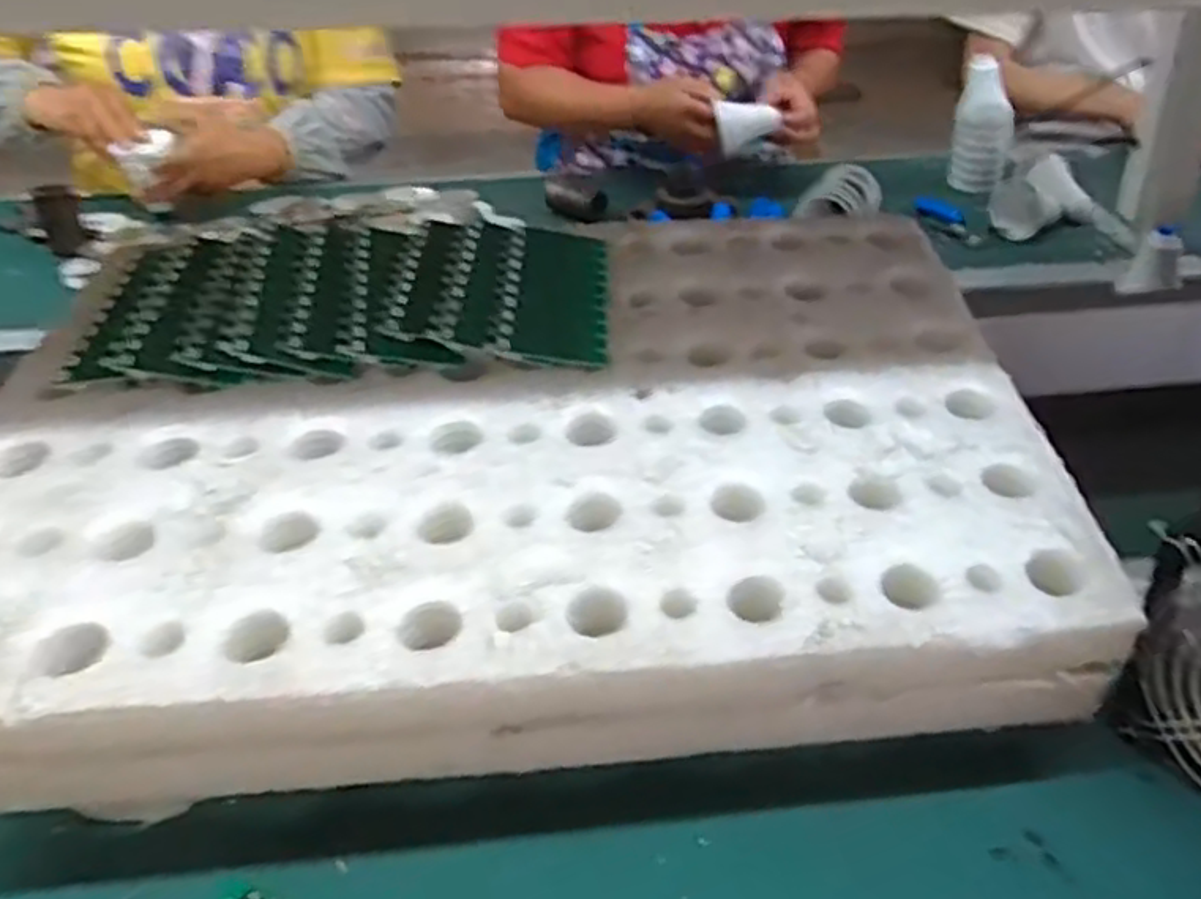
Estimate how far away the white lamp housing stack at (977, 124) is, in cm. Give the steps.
Edge pixels: (992, 55), (975, 196)
True span ≈ 17.4 cm
Apparent span = sqrt((992 - 975)^2 + (196 - 55)^2) = 142 px
Focal length ≈ 960 px
Depth = focal length * true span / apparent span = 960 * 17.4 / 142 = 117.6 cm
